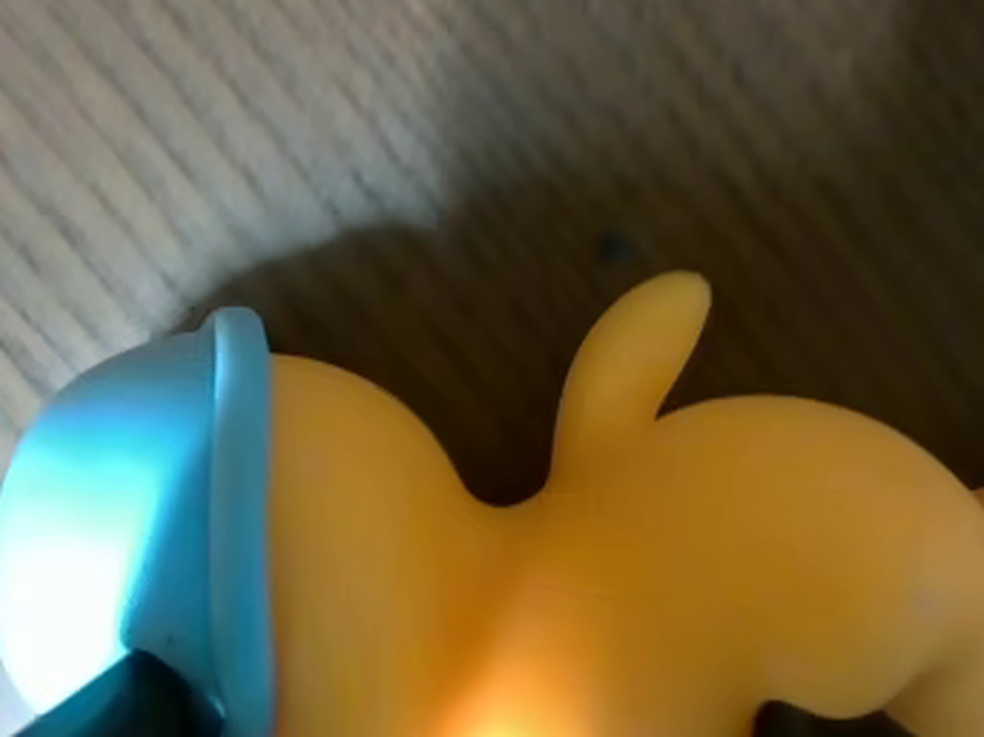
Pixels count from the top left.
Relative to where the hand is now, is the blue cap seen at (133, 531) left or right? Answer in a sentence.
In this image, the blue cap seen at (133, 531) sits on the gripper's left.
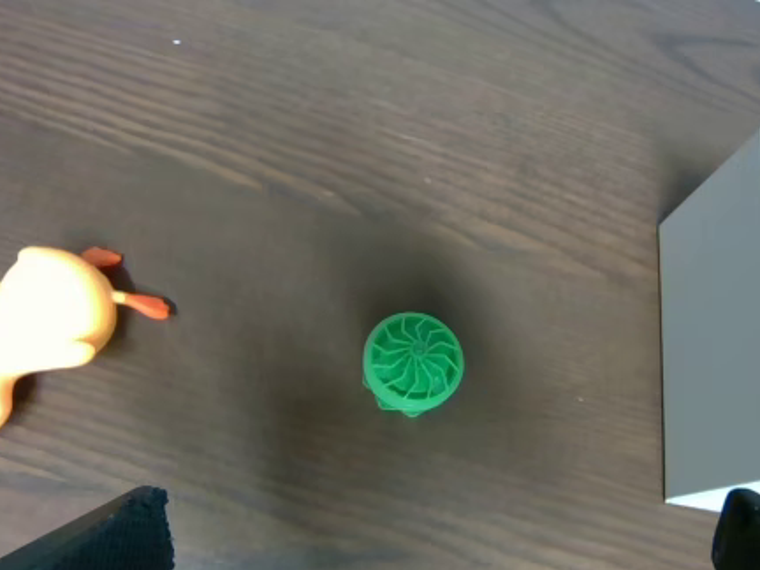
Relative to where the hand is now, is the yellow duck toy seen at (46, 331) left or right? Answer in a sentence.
In this image, the yellow duck toy seen at (46, 331) sits on the gripper's left.
